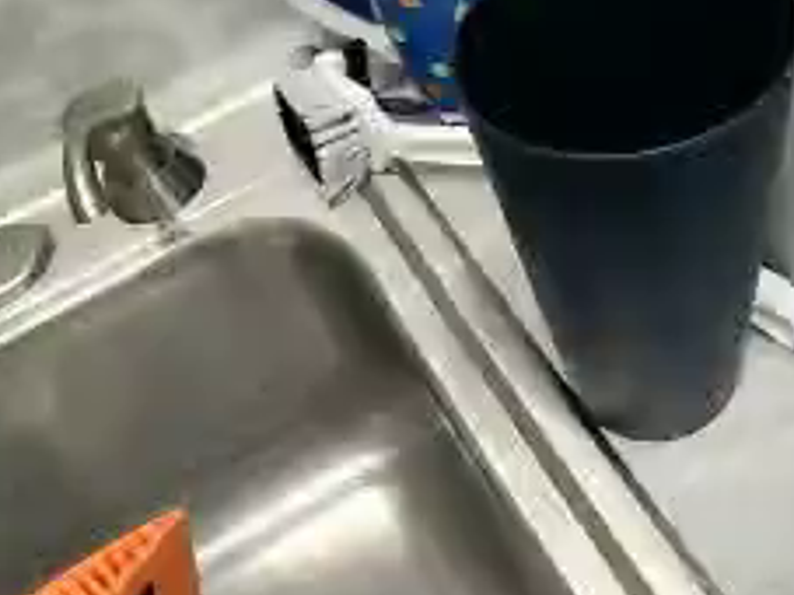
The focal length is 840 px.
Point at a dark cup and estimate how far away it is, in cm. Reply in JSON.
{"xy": [627, 64], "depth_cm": 25.6}
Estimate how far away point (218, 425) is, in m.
0.515
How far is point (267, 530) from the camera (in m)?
0.555
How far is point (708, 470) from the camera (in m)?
0.318
